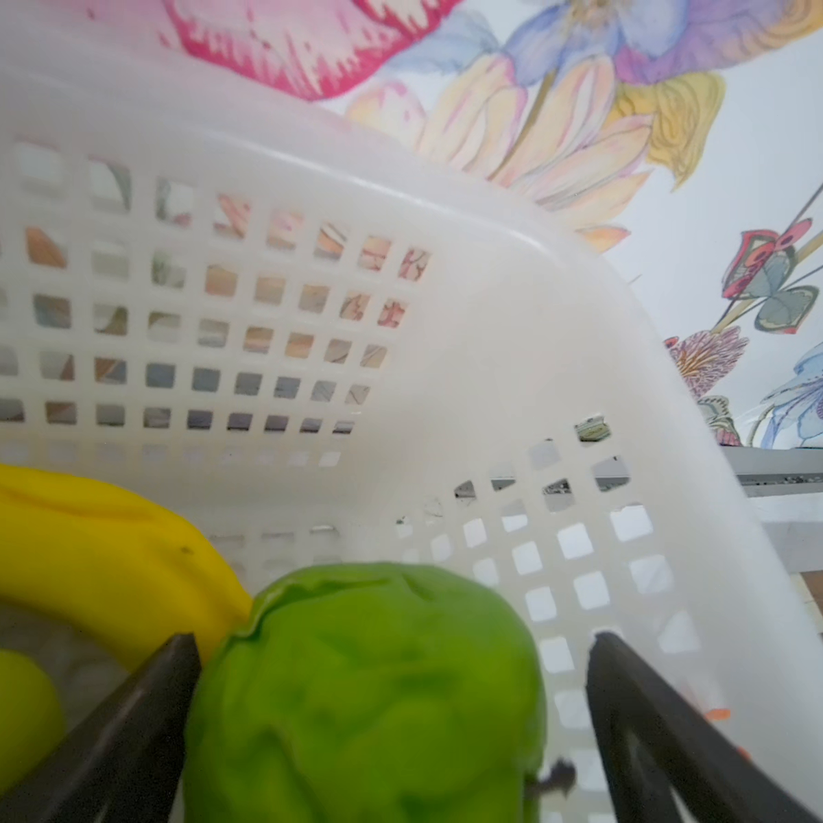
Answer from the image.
Q1. Pulling a string tight with the curved yellow banana as the anchor and the green fruit at (x=367, y=707) as the far end, which way does it stretch in the image, left or right?
A1. right

Q2. If a plate must go to the left of both the green fruit at (x=367, y=707) and the curved yellow banana in the image, which one must it go beside, the curved yellow banana or the green fruit at (x=367, y=707)?
A2. the curved yellow banana

